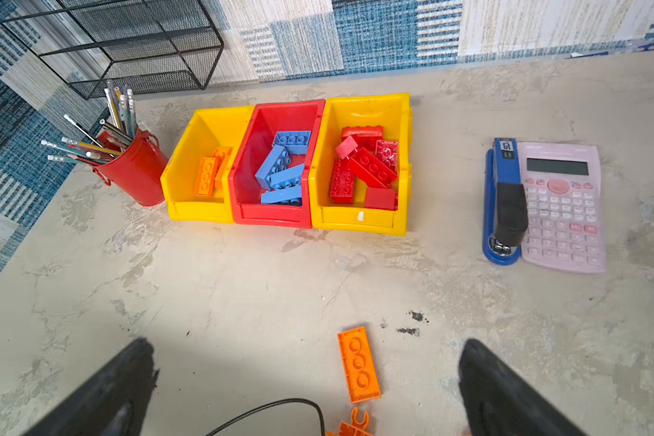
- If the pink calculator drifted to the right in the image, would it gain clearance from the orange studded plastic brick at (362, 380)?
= yes
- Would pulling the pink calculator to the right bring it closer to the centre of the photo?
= no
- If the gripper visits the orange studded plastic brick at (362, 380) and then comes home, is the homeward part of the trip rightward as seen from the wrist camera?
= no
